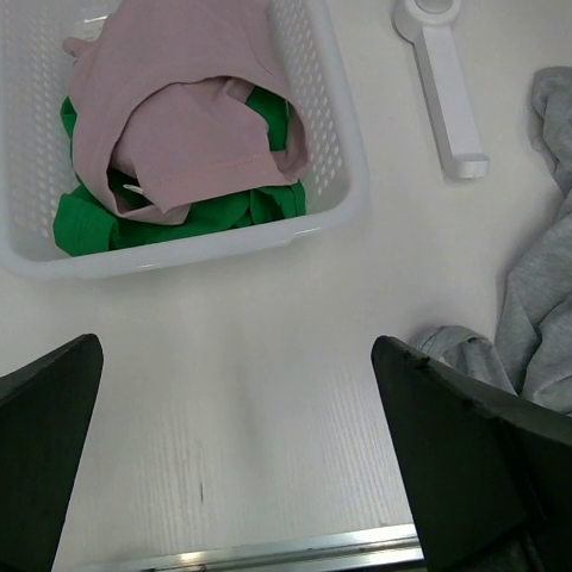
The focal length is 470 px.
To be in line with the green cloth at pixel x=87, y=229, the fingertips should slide 4.6in left.
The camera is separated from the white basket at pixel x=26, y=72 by 15.2in.
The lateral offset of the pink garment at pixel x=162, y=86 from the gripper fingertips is 2.5in left.
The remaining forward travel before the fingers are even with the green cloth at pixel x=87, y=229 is 6.8in.
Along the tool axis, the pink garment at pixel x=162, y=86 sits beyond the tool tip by 10.0in.
